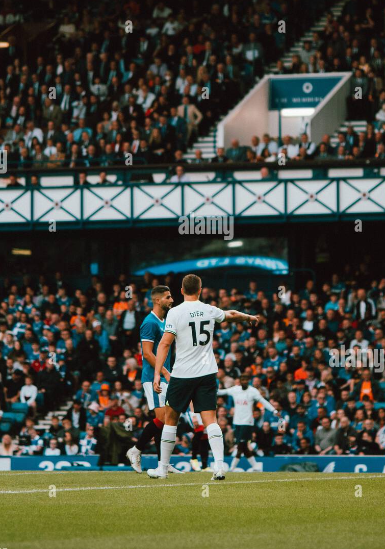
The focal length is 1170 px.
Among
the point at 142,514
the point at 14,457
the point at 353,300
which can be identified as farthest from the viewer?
the point at 353,300

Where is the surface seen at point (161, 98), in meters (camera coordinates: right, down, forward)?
(-0.81, -4.67, 31.03)

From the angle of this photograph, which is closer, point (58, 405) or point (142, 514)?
point (142, 514)

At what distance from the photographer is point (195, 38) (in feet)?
109

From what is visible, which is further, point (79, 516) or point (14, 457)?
point (14, 457)

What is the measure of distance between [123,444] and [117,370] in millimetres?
5110

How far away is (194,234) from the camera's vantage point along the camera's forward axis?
101 ft

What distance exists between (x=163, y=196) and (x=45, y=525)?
66.1 ft

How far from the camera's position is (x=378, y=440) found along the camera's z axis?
21655 millimetres

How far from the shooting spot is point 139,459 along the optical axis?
1556 cm

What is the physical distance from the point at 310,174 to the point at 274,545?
66.8 ft

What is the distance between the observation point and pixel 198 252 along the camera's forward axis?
32.4 metres

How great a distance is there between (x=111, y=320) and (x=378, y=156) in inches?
294

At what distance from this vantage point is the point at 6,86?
112 ft

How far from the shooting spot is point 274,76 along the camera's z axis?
105 feet

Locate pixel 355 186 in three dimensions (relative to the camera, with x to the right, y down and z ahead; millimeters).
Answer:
(3907, -2112, 28043)

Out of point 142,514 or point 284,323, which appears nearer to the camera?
point 142,514

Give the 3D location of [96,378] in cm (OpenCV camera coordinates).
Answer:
(-217, 235, 2660)

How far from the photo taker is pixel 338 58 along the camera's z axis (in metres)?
30.9

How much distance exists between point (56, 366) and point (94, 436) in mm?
3835

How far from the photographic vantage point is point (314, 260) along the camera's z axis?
30932 millimetres

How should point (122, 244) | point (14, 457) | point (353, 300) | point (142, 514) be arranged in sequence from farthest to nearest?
point (122, 244)
point (353, 300)
point (14, 457)
point (142, 514)

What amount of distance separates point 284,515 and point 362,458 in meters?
9.96
